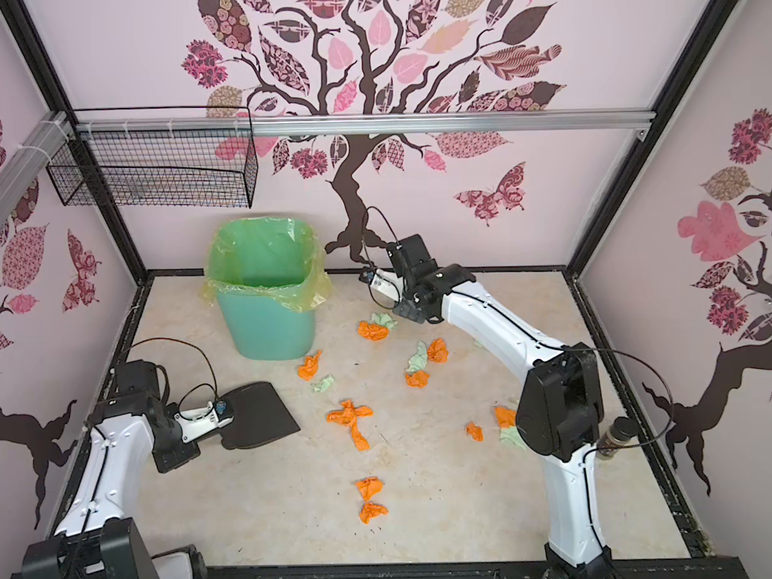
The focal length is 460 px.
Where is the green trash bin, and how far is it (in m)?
(267, 275), 1.029 m
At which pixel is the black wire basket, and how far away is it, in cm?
(217, 168), 81.9 cm
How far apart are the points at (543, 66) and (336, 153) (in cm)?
43.9
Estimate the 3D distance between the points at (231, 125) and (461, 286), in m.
0.575
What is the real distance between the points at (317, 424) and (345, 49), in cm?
72.8
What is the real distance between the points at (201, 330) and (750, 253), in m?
1.083
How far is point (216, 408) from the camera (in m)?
0.770
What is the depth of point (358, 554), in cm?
80.4
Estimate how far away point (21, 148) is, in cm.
80.0
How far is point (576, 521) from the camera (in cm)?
62.1
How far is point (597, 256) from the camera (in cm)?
119.3
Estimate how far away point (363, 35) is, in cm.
83.0
